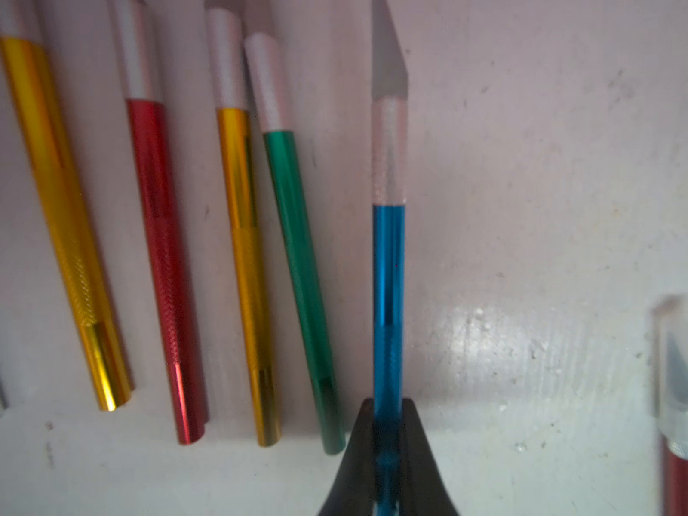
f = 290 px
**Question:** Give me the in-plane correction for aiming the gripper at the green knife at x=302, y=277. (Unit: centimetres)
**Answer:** Left: 2.3 cm and up: 4.6 cm

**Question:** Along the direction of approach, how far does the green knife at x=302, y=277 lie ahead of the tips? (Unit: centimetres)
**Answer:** Roughly 0.7 cm

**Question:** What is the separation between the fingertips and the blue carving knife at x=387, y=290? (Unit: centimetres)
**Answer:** Roughly 4.8 cm

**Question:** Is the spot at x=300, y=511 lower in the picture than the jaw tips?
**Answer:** Yes

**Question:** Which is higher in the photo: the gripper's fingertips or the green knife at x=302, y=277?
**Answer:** The green knife at x=302, y=277

